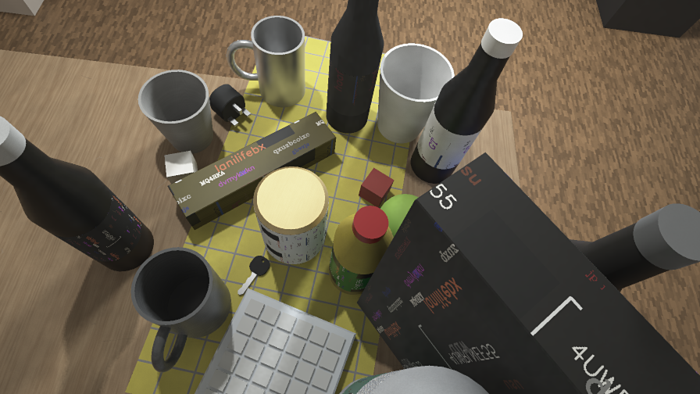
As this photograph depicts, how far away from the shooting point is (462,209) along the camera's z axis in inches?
8.38

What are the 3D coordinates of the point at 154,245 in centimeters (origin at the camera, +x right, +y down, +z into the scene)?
(-22.9, 5.7, 47.5)

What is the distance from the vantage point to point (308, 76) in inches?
23.77

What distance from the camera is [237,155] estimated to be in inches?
19.31

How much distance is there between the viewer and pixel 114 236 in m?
0.391

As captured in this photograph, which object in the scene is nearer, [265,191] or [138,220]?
[265,191]

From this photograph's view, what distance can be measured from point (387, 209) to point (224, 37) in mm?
1322

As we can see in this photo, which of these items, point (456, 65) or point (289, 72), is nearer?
point (289, 72)

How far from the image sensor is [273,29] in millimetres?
526

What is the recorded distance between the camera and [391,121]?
20.63 inches

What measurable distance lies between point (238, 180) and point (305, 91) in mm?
189

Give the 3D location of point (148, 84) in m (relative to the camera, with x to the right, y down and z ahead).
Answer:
(-0.235, -0.131, 0.472)

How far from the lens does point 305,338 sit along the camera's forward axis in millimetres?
431

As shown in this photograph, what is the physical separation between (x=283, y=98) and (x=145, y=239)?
25.2 cm

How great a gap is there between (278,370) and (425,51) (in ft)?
1.333

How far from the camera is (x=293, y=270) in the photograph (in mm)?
478

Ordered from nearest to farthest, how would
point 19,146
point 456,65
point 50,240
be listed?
point 19,146 < point 50,240 < point 456,65

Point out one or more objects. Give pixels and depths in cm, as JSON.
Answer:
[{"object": "key", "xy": [255, 270], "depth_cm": 47.0}, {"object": "box", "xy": [249, 167], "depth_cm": 48.5}, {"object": "mug", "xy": [274, 67], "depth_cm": 50.4}, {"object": "bottle", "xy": [73, 204], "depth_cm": 33.0}]
